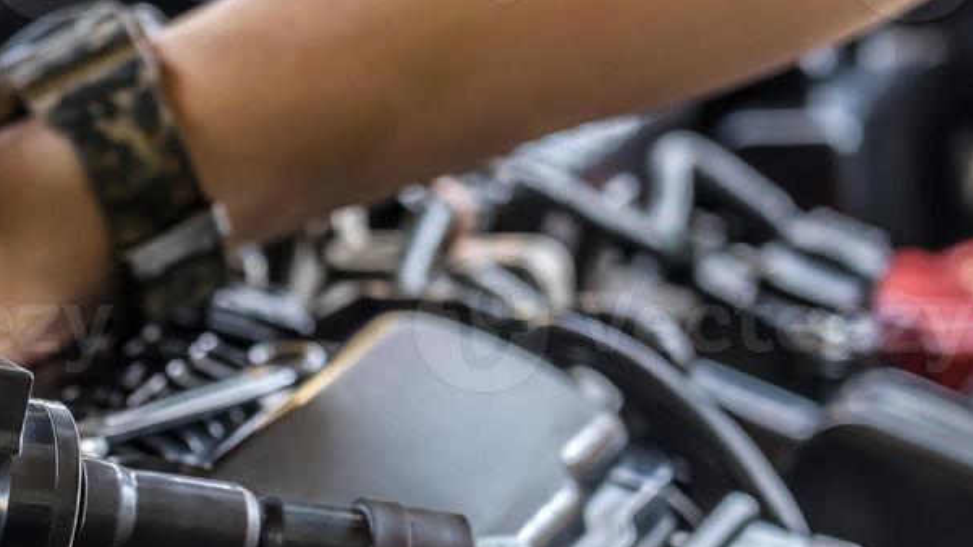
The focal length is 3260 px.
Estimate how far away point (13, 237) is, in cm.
93.3
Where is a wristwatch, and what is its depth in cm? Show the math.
Position in the image: (118, 146)
Opposite edges: (47, 18), (204, 303)
Size in pixels = sqrt((204 - 47)**2 + (303 - 18)**2) = 325 px
Physical size ~ 9.4 cm
Depth = focal length * physical size / size in pixels = 3260 * 9.4 / 325 = 94.3 cm
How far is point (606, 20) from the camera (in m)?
0.949
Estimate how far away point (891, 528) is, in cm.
100.0
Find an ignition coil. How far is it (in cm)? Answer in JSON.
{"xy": [50, 500], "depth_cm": 76.0}
